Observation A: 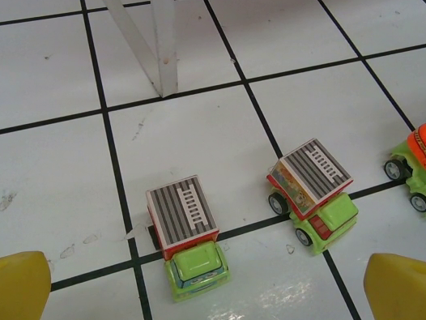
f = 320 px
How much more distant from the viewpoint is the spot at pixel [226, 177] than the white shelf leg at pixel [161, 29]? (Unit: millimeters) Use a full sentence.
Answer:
The extra depth of the spot at pixel [226, 177] over the white shelf leg at pixel [161, 29] is 30 mm.
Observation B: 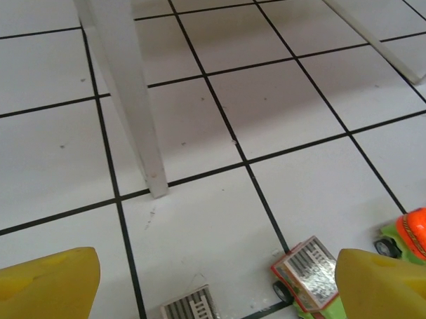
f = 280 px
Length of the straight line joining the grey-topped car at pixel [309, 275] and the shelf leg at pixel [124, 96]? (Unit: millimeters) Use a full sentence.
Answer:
Going straight from the grey-topped car at pixel [309, 275] to the shelf leg at pixel [124, 96] covers 128 mm.
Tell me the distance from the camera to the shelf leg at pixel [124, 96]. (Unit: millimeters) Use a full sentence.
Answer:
The picture puts the shelf leg at pixel [124, 96] at a depth of 113 mm.
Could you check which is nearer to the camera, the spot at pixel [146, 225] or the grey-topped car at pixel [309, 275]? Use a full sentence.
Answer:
Measured from the camera, the closer of the spot at pixel [146, 225] and the grey-topped car at pixel [309, 275] is the grey-topped car at pixel [309, 275].
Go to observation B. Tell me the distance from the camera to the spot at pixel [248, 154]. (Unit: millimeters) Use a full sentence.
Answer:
The camera sees the spot at pixel [248, 154] at a depth of 224 mm.
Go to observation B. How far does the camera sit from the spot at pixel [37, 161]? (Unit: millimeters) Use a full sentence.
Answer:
The camera sees the spot at pixel [37, 161] at a depth of 206 mm.
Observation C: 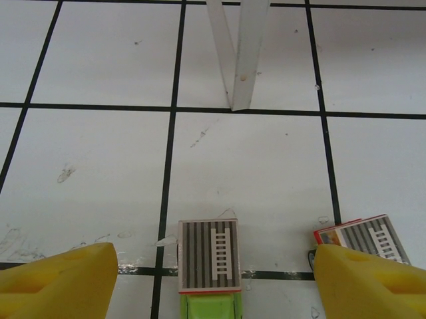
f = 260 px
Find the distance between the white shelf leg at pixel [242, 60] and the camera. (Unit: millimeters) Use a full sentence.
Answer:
The estimated depth of the white shelf leg at pixel [242, 60] from the camera is 128 mm.
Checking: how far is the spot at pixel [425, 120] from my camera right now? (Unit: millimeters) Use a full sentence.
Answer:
The scene depth at the spot at pixel [425, 120] is 173 mm.
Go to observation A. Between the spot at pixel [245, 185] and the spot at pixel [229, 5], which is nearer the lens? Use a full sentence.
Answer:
Between the spot at pixel [229, 5] and the spot at pixel [245, 185], the one that comes first in depth is the spot at pixel [245, 185].
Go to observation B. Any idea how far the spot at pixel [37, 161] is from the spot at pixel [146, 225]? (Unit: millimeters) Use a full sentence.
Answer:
Measured in 3D, the distance from the spot at pixel [37, 161] to the spot at pixel [146, 225] is 98 mm.
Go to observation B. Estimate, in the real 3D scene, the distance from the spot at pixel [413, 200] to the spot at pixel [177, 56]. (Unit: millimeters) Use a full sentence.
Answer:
The segment joining the spot at pixel [413, 200] and the spot at pixel [177, 56] has a length of 242 mm.
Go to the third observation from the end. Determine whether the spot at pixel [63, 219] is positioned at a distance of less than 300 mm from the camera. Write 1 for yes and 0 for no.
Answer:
1
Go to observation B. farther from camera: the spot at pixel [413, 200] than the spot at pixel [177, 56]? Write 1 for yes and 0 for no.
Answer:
0
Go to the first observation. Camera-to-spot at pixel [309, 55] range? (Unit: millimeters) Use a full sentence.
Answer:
Looking through the camera, the spot at pixel [309, 55] is about 249 mm away.
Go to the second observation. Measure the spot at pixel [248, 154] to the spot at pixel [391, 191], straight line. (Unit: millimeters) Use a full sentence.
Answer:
The 3D distance between the spot at pixel [248, 154] and the spot at pixel [391, 191] comes to 116 mm.
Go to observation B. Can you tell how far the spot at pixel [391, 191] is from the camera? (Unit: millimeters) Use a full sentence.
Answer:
The range from the camera to the spot at pixel [391, 191] is 217 mm.
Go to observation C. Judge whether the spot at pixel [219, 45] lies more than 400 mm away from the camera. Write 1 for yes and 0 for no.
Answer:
0
